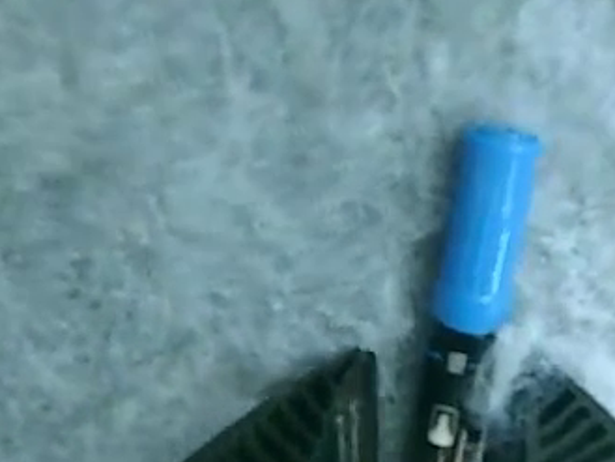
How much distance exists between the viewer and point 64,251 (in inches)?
4.71

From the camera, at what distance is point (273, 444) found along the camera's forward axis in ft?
0.35

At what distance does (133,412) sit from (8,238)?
0.03 meters

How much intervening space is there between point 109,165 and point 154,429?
0.135 ft

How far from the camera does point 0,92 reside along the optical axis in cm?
11.2

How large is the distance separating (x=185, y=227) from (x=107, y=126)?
0.02 metres

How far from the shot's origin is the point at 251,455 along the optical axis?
0.10 metres

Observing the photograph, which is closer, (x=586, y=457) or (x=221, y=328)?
(x=586, y=457)

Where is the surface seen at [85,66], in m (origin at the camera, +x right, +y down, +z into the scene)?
(-0.027, -0.020, 0.109)

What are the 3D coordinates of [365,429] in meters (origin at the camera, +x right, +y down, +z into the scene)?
(0.008, 0.028, 0.118)

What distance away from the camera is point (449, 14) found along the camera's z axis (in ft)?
0.33

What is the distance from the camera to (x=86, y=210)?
0.383ft

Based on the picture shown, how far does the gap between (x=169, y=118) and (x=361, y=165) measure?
25mm

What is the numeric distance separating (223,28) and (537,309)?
0.181 ft

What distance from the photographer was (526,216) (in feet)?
0.34

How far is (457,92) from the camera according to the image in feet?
0.34

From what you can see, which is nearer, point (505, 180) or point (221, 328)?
point (505, 180)

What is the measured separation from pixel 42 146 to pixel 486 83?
0.06 m

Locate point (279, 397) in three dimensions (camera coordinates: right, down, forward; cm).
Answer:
(-0.4, 2.2, 11.4)

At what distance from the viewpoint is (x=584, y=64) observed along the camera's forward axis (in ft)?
0.32

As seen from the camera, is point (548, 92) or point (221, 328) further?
point (221, 328)
